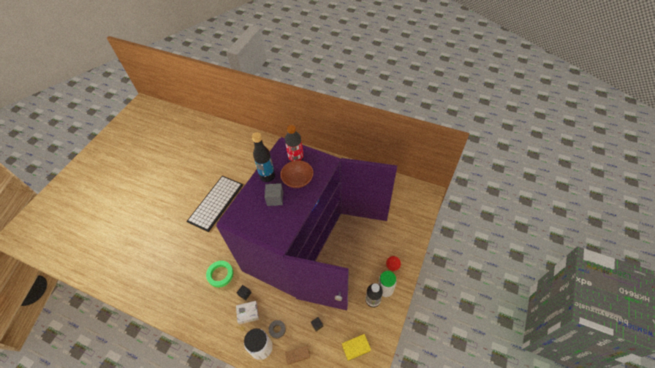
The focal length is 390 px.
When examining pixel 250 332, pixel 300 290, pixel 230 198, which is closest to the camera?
pixel 250 332

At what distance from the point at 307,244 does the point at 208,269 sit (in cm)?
46.5

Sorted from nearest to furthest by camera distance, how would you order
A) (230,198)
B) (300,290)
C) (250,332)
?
(250,332) < (300,290) < (230,198)

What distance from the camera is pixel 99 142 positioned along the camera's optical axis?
2.186m

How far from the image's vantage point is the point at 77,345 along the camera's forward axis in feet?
7.240

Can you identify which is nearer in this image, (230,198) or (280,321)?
(280,321)

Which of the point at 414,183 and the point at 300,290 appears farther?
the point at 414,183

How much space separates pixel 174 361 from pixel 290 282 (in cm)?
113.6

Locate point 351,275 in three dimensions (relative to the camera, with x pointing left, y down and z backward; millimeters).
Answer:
(-107, 401, -1686)

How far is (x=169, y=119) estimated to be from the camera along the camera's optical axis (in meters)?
2.272

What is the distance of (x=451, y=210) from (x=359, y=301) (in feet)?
4.155

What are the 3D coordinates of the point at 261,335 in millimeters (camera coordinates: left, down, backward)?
(244, 560, -1426)

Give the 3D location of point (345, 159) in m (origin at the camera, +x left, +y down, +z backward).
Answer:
(-0.070, -0.096, -1.519)

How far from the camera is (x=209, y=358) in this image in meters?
2.142

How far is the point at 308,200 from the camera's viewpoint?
1.416m

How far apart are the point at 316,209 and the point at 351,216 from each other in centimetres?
34.8

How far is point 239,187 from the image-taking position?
195.9 centimetres

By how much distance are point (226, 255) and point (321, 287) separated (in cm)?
54.9

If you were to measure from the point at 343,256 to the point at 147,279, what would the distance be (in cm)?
87.8

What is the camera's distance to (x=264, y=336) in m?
1.423

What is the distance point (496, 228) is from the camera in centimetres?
253.7

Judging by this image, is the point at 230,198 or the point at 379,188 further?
the point at 230,198

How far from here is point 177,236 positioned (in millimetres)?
1828
